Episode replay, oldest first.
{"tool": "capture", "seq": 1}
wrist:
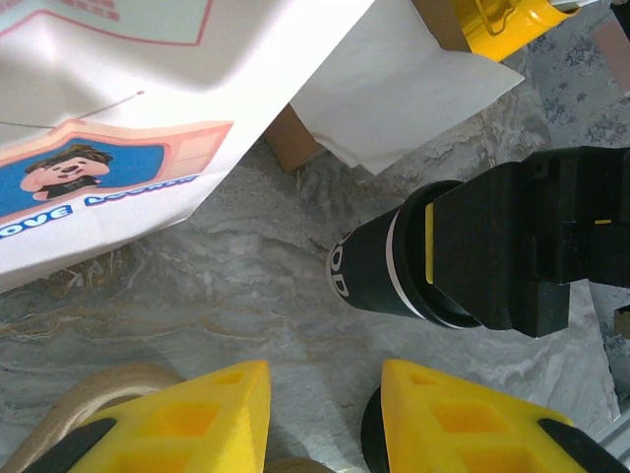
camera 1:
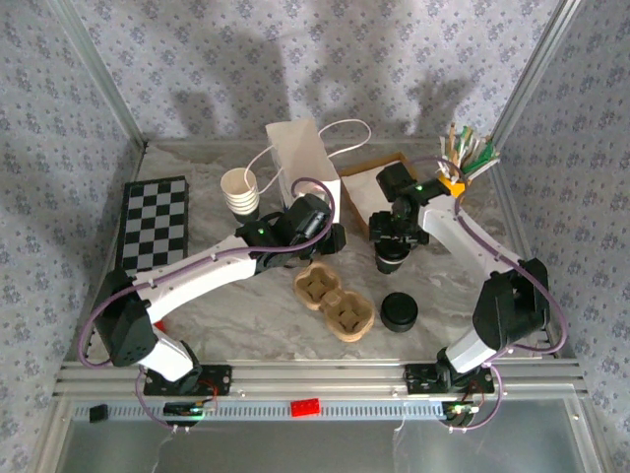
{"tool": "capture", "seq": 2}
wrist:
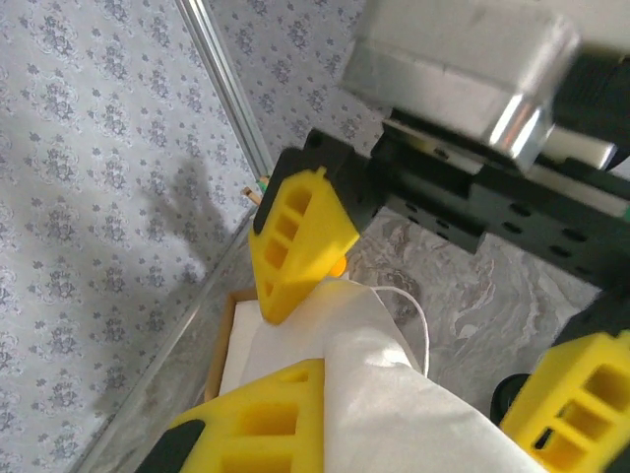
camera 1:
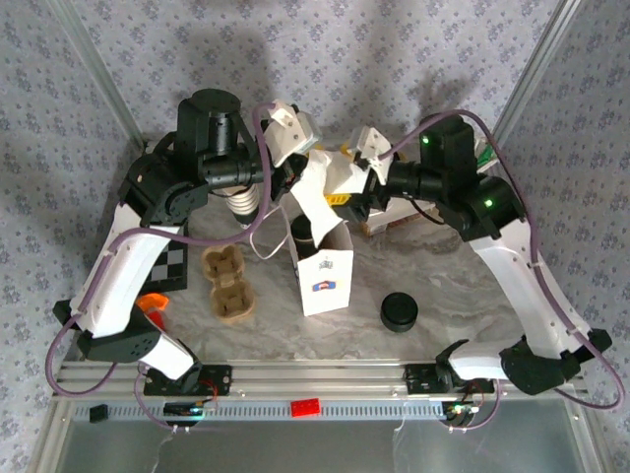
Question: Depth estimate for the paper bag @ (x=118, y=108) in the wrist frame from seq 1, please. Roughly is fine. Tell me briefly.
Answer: 3 inches or so.

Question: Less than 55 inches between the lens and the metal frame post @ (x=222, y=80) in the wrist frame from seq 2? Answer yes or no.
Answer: Yes

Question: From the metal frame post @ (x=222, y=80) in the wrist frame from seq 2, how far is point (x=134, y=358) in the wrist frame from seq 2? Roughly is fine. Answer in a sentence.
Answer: I'd say 22 inches.

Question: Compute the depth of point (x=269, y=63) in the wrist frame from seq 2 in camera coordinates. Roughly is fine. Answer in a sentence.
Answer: I'd say 30 inches.

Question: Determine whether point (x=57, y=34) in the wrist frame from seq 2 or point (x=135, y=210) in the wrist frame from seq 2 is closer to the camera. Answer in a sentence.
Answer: I'd say point (x=57, y=34) in the wrist frame from seq 2.

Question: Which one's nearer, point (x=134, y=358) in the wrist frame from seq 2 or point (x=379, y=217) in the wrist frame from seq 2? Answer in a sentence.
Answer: Point (x=134, y=358) in the wrist frame from seq 2 is nearer the lens.

